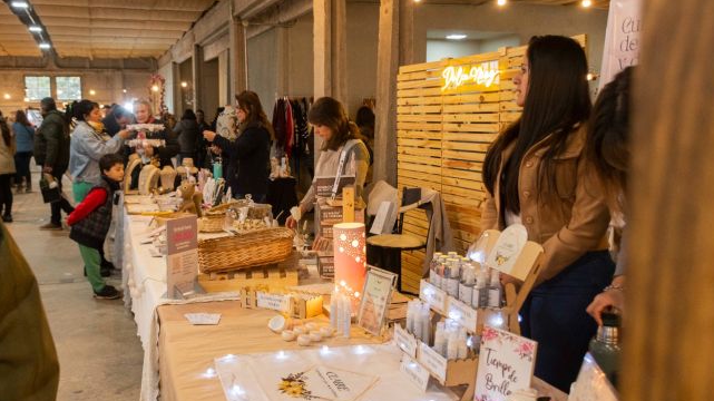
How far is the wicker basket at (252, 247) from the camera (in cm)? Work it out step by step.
Opposite edges: (198, 258), (294, 242)
Real size ≈ 40.3 cm
Apparent size = √((294 - 198)² + (258 - 242)²) = 97 px
Focal length ≈ 630 px
Depth = focal length · real size / apparent size = 630 · 40.3 / 97 = 261.7 cm
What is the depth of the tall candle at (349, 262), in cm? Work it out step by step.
Opposite edges: (353, 222), (354, 315)
Real size ≈ 33.2 cm
Apparent size = √((354 - 353)² + (315 - 222)²) = 93 px
Depth = focal length · real size / apparent size = 630 · 33.2 / 93 = 224.9 cm
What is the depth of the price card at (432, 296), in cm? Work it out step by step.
Opposite edges: (421, 279), (444, 314)
Real size ≈ 10.8 cm
Apparent size = √((444 - 421)² + (314 - 279)²) = 42 px
Depth = focal length · real size / apparent size = 630 · 10.8 / 42 = 162.0 cm
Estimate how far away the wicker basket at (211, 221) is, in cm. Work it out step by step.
Opposite edges: (197, 223), (226, 223)
Real size ≈ 17.0 cm
Apparent size = 226 - 197 = 29 px
Depth = focal length · real size / apparent size = 630 · 17.0 / 29 = 369.3 cm
